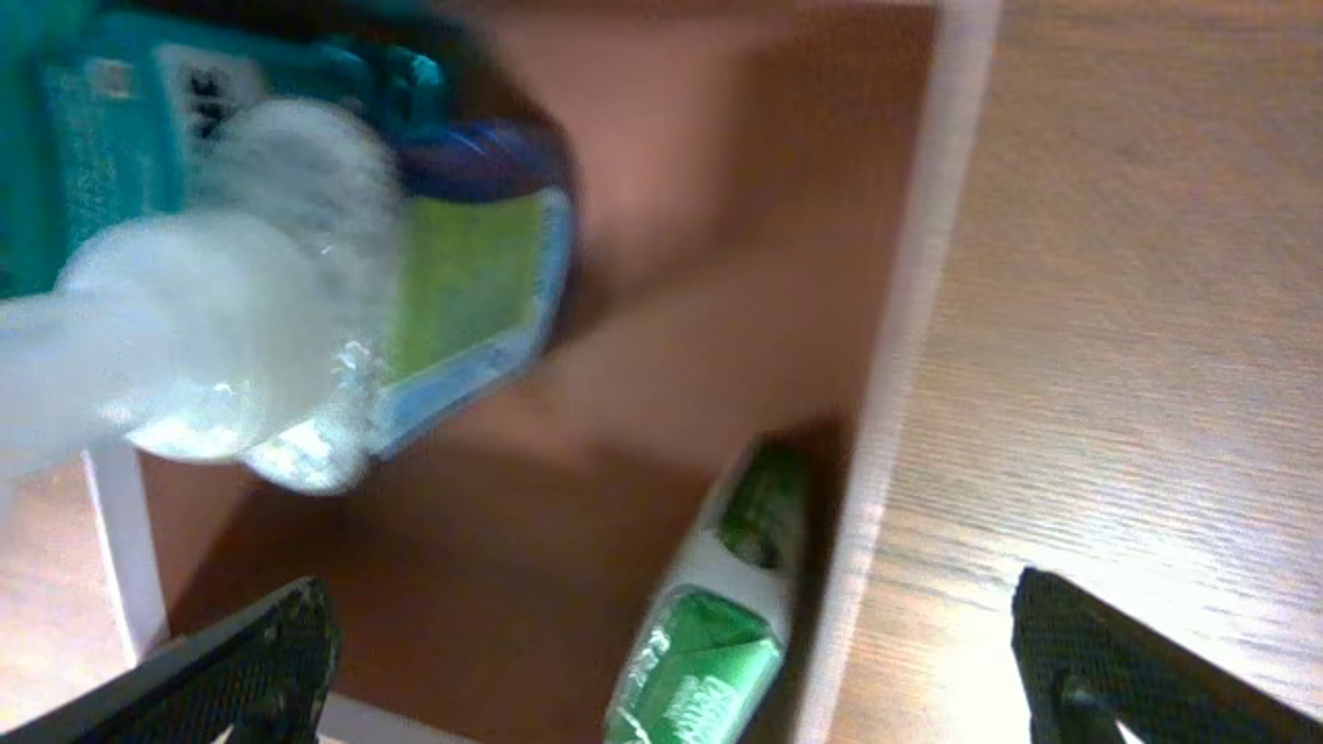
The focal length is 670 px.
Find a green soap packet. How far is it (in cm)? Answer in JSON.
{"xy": [710, 647], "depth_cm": 14.1}
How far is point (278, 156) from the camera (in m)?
0.121
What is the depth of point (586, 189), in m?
0.212
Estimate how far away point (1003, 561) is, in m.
0.209
